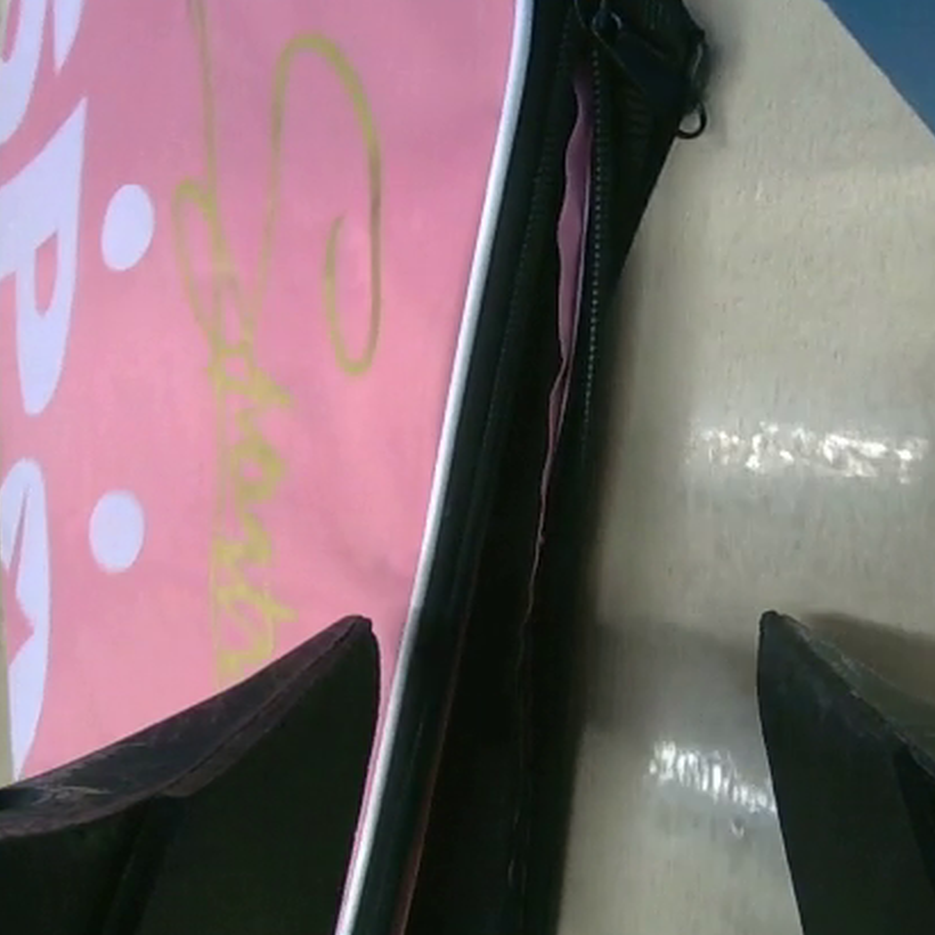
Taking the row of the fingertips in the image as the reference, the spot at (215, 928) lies below it.
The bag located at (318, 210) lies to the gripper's left.
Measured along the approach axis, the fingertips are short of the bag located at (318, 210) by 0.089 m.
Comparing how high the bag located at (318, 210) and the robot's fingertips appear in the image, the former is higher.
